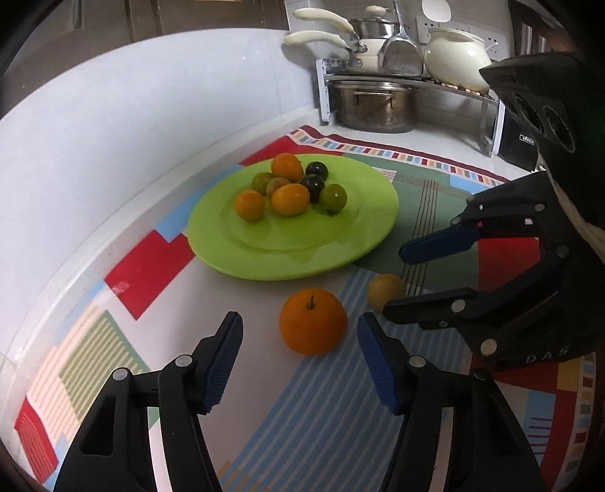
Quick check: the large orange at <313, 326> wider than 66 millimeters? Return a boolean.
False
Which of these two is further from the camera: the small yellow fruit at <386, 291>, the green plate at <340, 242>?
green plate
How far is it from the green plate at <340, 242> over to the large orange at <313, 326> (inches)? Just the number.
3.4
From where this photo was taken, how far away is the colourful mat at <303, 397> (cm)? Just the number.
11.7
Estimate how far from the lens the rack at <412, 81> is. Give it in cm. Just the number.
31.0
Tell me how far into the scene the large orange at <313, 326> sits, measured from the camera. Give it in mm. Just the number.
118
